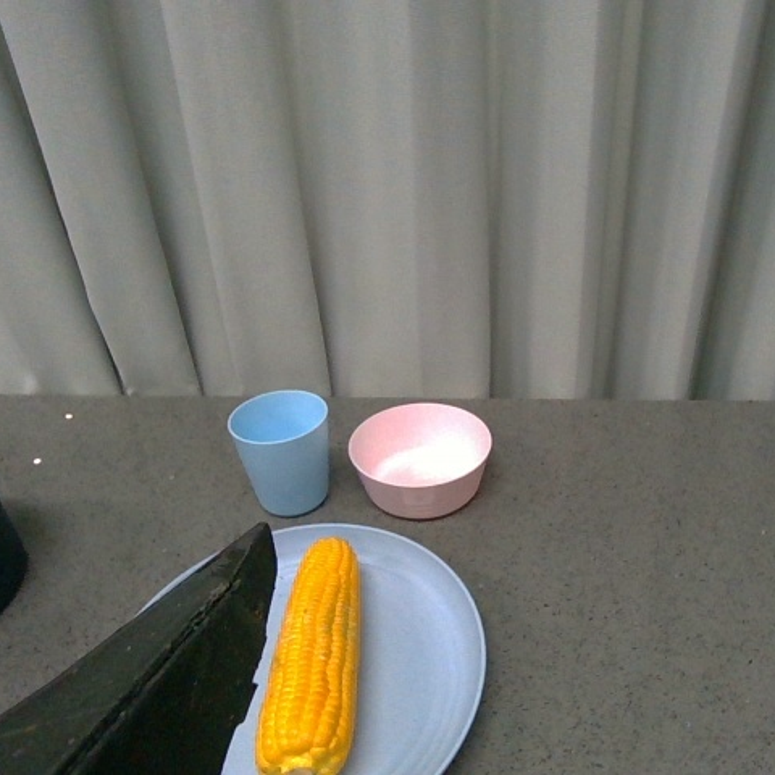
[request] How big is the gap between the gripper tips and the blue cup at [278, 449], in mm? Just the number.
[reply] 412
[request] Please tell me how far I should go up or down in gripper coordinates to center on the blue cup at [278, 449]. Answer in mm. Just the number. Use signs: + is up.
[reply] -207
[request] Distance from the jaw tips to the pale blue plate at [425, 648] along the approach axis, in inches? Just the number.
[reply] 7.7
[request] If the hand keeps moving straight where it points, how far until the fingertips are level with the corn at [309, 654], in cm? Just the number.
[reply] 15.6
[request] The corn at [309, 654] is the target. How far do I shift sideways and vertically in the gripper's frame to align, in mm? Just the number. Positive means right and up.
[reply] -99, -229
